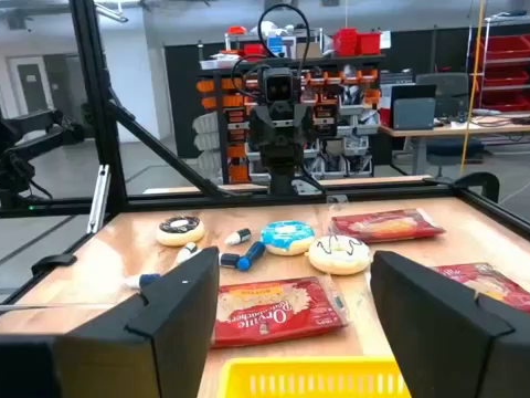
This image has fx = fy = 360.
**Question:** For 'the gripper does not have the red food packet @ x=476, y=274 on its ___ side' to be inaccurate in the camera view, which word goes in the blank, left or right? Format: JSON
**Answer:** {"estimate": "right"}

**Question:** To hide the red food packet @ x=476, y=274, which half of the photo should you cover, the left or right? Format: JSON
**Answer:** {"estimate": "right"}

